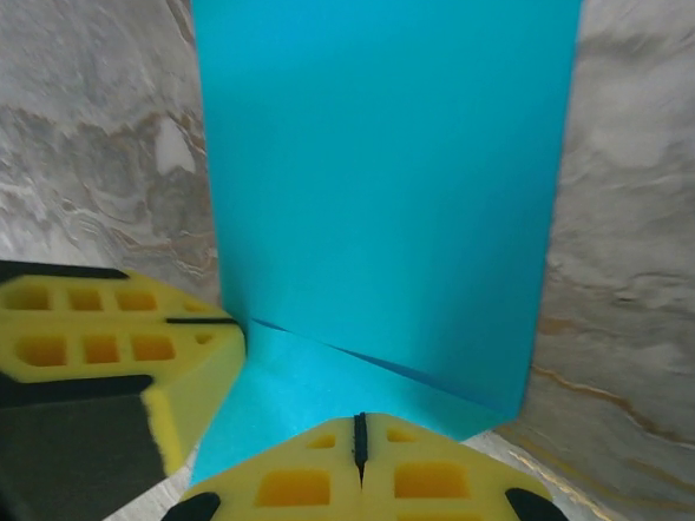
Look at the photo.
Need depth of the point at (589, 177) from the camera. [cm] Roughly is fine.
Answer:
7 centimeters
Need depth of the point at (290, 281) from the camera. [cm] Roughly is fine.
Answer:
12 centimeters
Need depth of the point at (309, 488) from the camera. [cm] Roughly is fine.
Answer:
7 centimeters
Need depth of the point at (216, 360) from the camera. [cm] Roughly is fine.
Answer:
13 centimeters
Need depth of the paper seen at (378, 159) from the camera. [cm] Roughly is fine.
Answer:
10 centimeters
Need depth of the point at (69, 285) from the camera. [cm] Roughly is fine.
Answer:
12 centimeters
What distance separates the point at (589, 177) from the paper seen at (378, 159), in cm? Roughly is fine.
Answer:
4 centimeters
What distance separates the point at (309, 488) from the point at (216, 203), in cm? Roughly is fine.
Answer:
9 centimeters
